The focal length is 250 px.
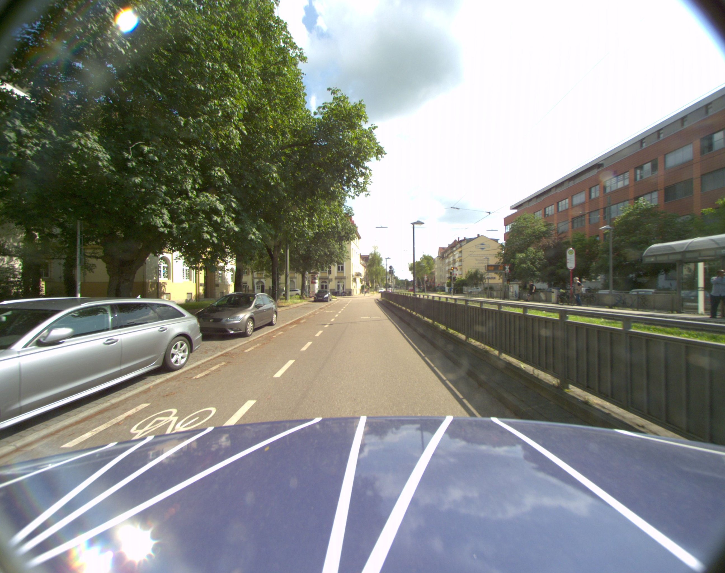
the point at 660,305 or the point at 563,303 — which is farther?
the point at 563,303

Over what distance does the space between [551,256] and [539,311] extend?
2371 centimetres

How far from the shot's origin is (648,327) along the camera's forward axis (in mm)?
10111

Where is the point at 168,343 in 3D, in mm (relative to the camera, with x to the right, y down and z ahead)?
(-3725, 1022, 4854)

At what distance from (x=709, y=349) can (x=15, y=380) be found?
512 inches

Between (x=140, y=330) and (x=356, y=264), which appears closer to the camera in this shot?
(x=140, y=330)

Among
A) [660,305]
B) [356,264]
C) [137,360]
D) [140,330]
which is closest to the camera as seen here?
[137,360]

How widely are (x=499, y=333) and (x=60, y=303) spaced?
110 ft

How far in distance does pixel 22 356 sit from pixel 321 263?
3681cm

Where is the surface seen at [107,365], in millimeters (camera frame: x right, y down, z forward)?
(-3688, 1094, 3659)

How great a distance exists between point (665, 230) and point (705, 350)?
24.5 meters

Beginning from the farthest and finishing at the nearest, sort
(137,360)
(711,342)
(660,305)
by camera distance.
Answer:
1. (660,305)
2. (711,342)
3. (137,360)

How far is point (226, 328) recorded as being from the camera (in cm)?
784

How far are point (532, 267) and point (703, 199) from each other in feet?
65.4

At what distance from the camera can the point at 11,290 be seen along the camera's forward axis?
16.6 metres

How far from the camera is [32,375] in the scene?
2.85 metres

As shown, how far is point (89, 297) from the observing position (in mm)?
23158

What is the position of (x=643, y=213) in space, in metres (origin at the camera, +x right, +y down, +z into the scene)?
(26.05, -7.01, 23.74)

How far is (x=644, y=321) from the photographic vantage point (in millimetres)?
10298

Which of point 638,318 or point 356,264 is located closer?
point 638,318

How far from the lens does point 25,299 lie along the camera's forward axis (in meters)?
17.6

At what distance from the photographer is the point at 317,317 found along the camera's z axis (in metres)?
15.1

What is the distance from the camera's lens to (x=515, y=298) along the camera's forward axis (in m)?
22.6
